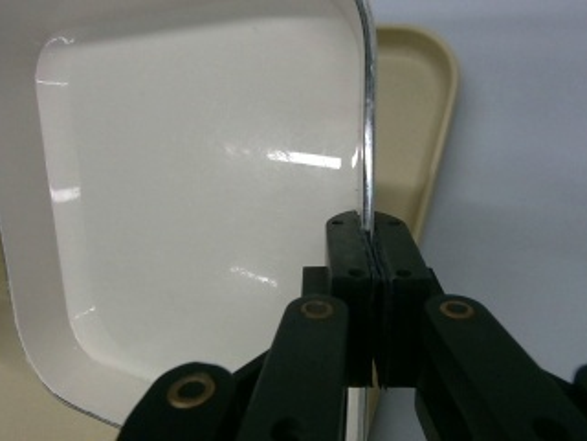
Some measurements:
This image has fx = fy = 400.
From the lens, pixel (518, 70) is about 6.5 inches away.
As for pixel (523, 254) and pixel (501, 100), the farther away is pixel (501, 100).
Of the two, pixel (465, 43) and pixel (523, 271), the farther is pixel (465, 43).
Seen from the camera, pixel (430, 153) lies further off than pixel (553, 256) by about 1.1 inches.
